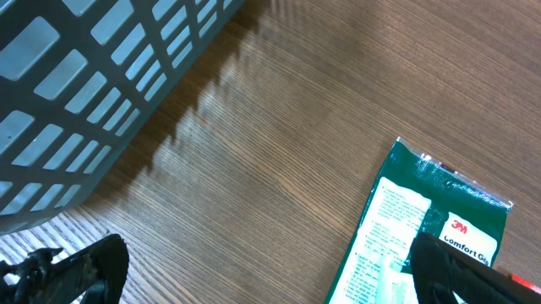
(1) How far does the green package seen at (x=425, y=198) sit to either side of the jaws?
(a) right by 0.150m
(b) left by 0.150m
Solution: (a) right by 0.150m
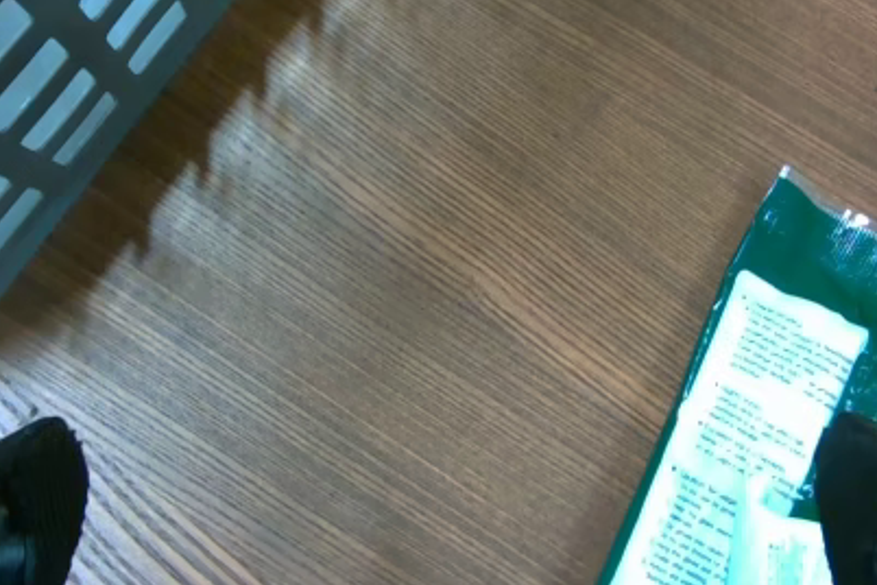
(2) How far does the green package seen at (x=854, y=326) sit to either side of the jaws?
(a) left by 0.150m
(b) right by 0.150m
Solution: (b) right by 0.150m
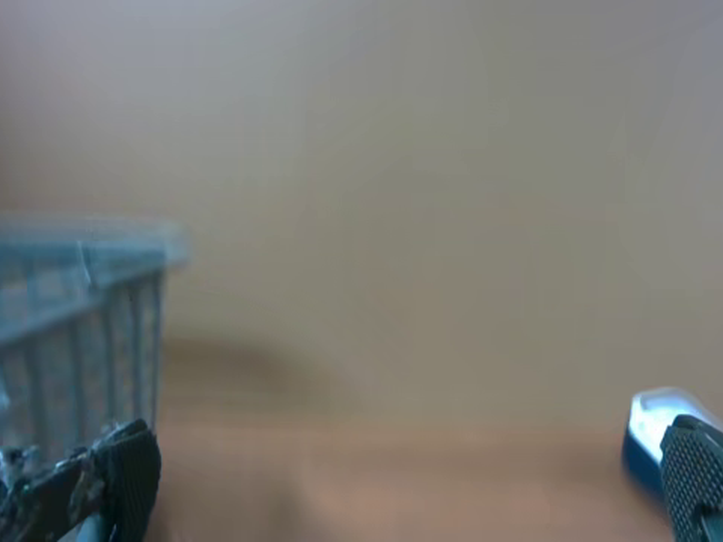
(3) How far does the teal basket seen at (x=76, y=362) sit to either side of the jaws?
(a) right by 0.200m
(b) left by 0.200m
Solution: (b) left by 0.200m
